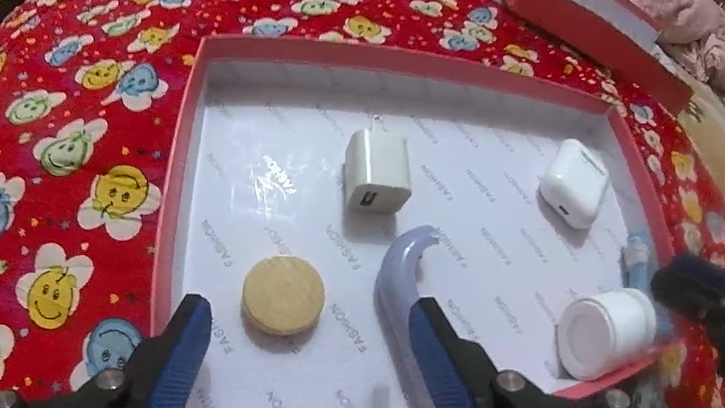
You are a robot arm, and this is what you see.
Setting something down next to the wooden disc but not between the wooden disc and the lavender curved handle, which side of the wooden disc should it go, left or right?
left

Looking from the camera, where would a wedge on the white jar stop it from drifting sideways into the lavender curved handle, left or right?
left

Would a person facing the camera see the wooden disc to the right of the white jar?
yes

Would a gripper entering from the left border of the photo reach the earbud case at (574,184) sooner than one entering from the right border?
no

Suppose the picture is drawn on a screen starting at its bottom row. Which shows up first, the white jar or the white charger plug?
the white jar

